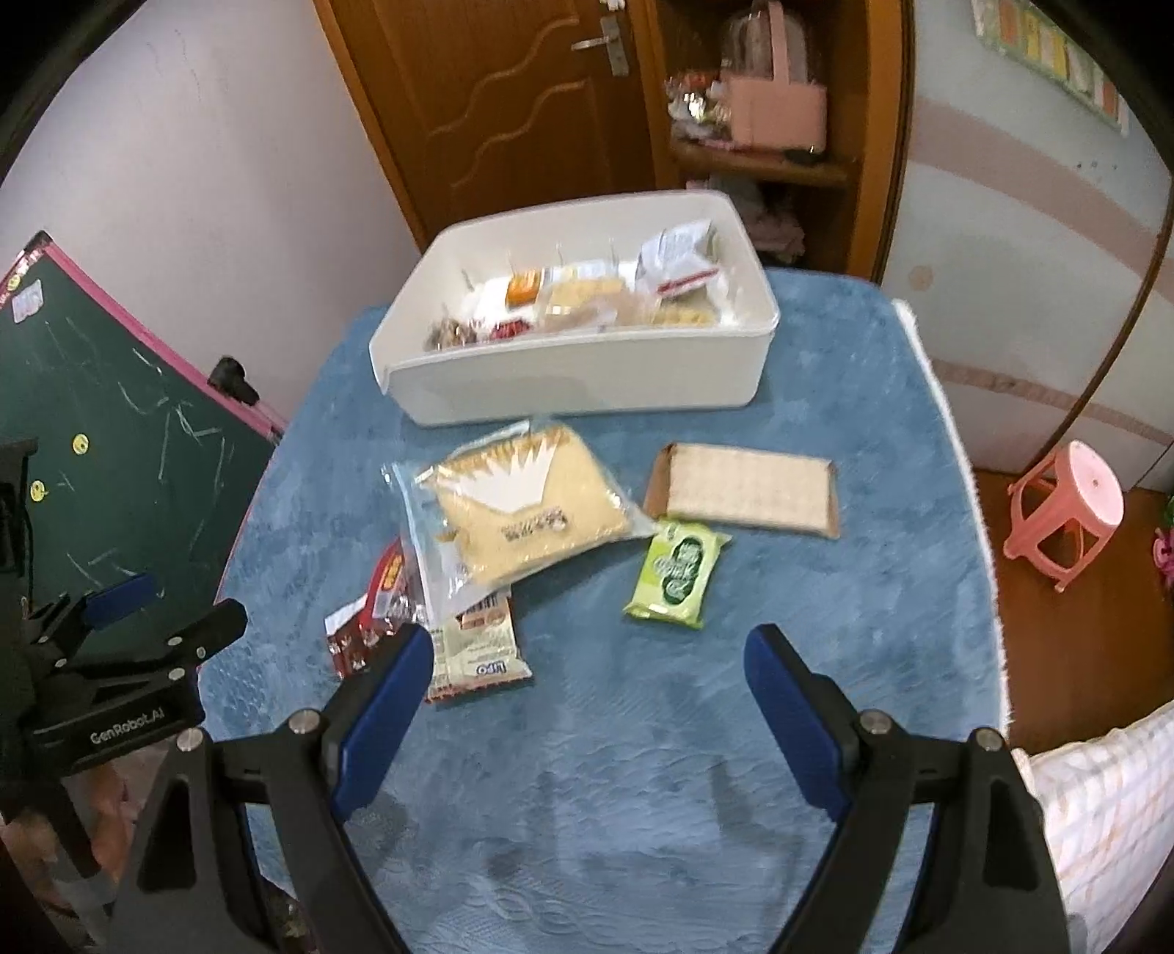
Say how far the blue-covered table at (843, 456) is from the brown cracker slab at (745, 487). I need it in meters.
0.088 m
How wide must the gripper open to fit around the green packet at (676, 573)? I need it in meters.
0.041 m
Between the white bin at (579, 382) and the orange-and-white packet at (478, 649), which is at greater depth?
The white bin
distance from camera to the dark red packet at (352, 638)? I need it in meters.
0.279 m
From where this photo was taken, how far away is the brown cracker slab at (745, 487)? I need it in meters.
0.279 m
